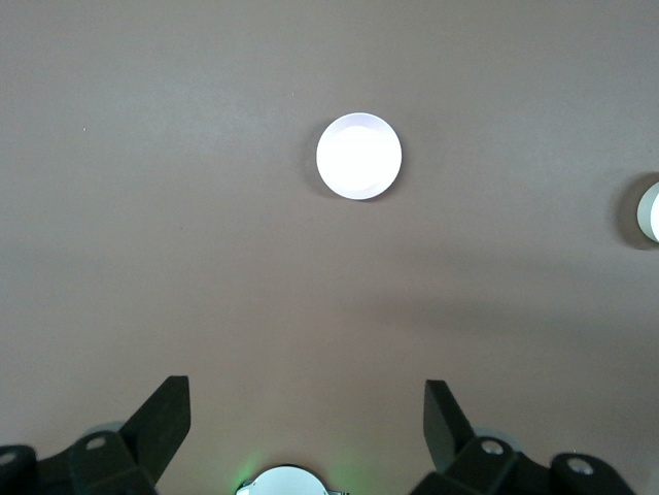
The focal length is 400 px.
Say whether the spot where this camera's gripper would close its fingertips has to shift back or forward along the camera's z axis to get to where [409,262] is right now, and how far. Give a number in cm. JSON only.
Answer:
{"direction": "forward", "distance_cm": 46.6}

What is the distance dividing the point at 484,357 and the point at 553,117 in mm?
385

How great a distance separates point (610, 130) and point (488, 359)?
0.393 metres

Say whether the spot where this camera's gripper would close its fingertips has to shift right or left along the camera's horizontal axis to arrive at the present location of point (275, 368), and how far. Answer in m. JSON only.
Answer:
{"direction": "left", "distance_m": 0.086}

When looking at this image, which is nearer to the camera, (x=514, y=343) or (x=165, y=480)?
(x=514, y=343)

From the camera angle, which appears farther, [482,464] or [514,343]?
[514,343]

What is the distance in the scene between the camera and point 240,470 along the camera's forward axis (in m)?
0.708

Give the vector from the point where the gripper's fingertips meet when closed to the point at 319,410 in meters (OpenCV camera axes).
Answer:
(-0.012, 0.209, 0.516)

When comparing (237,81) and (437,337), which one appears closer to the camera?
(237,81)

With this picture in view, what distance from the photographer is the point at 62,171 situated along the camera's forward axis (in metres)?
0.623

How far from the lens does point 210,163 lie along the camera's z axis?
2.013 feet

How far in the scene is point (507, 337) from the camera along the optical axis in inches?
25.37

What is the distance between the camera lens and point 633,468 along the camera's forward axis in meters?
0.676

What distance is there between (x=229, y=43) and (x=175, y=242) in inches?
12.29

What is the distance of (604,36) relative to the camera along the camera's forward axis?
56.3cm

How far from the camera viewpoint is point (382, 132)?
57.6cm

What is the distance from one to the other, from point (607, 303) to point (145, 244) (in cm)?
74.3

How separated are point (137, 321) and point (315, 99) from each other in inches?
18.17

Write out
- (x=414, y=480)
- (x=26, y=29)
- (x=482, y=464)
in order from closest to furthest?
(x=482, y=464) < (x=26, y=29) < (x=414, y=480)

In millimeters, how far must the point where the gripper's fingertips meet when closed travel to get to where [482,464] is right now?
81

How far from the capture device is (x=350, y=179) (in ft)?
1.969

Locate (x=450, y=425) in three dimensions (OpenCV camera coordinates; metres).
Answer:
(0.035, 0.052, 0.118)

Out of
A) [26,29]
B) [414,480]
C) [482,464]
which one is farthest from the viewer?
[414,480]

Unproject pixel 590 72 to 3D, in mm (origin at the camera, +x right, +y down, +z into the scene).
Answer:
(373, -259, 572)

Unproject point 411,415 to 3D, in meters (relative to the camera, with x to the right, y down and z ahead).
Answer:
(0.134, 0.277, 0.675)

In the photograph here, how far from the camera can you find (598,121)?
1.912 ft

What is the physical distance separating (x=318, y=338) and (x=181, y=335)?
230 millimetres
